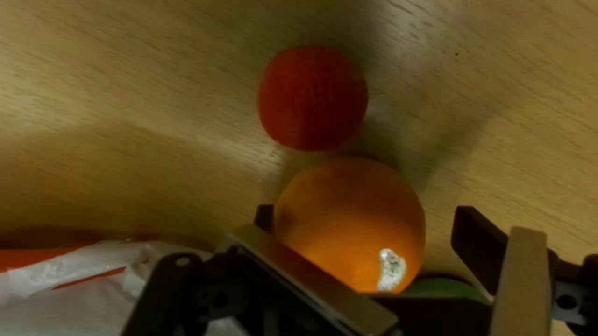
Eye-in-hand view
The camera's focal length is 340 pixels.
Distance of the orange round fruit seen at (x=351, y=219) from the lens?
14.2 centimetres

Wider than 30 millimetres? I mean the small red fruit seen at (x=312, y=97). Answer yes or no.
Yes

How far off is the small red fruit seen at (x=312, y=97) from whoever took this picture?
12.4 centimetres

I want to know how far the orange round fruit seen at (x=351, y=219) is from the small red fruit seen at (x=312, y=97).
5.3 centimetres

